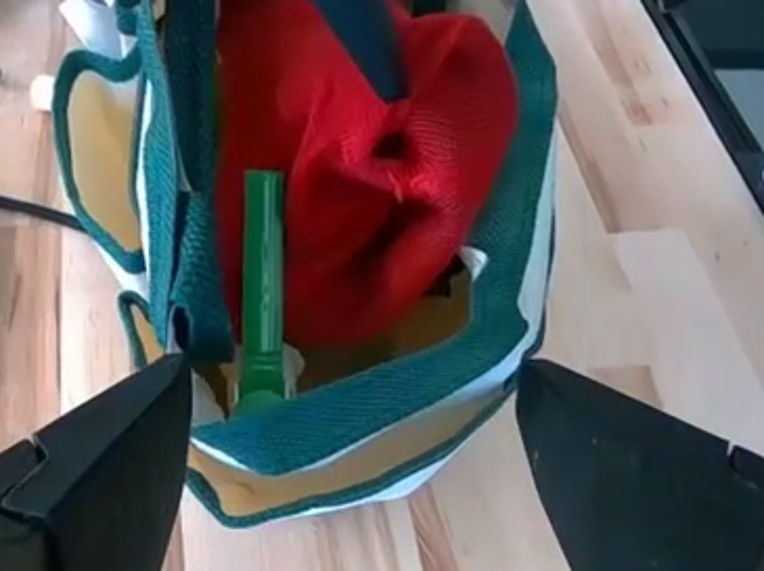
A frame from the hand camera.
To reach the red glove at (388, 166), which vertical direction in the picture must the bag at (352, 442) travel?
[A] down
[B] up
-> B
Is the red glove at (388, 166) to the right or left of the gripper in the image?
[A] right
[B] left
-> A
